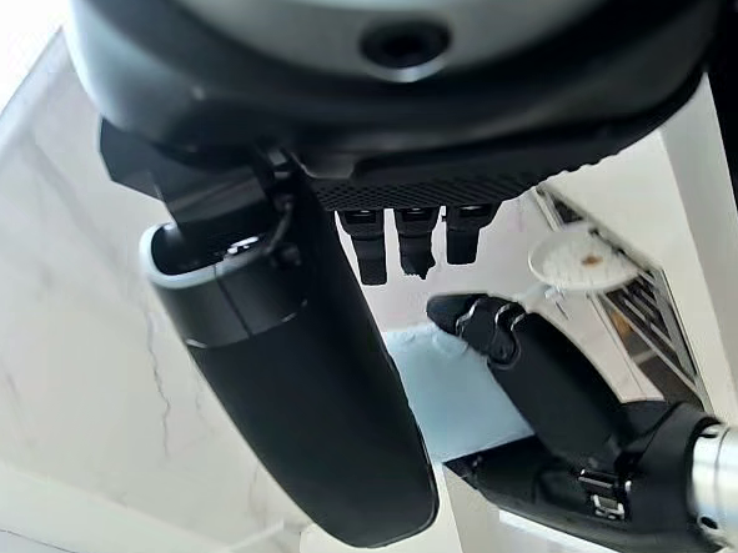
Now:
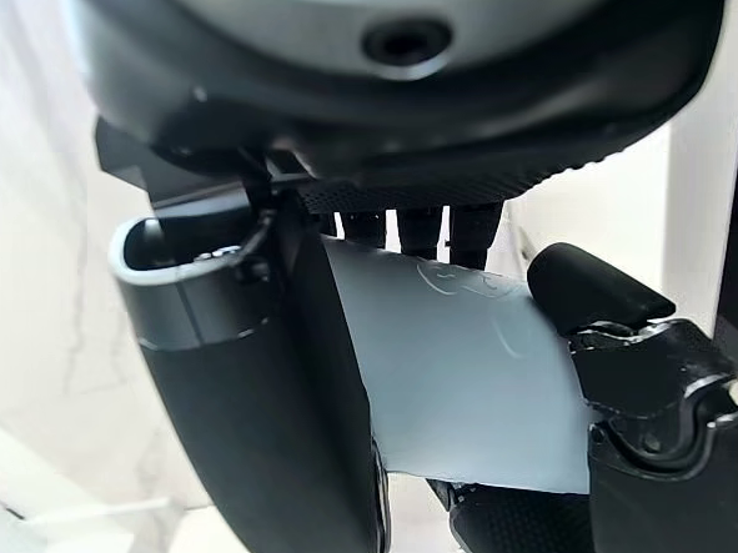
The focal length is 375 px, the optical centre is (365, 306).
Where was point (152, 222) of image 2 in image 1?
on the gripper
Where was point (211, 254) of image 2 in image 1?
moved
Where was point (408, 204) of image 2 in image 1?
on the gripper
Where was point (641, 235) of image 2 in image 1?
hidden
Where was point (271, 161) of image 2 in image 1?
on the gripper
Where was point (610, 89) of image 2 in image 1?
on the gripper
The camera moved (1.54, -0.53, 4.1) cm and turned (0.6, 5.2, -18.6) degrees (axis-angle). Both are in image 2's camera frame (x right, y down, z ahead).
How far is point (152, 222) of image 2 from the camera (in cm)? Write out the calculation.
Same point in image 1: it moves with the camera, so can't triangulate
Depth by eye ≈ 6.3 cm
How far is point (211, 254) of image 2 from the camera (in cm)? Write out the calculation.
Same point in image 1: it moved, so can't triangulate
Depth by eye ≈ 6.2 cm
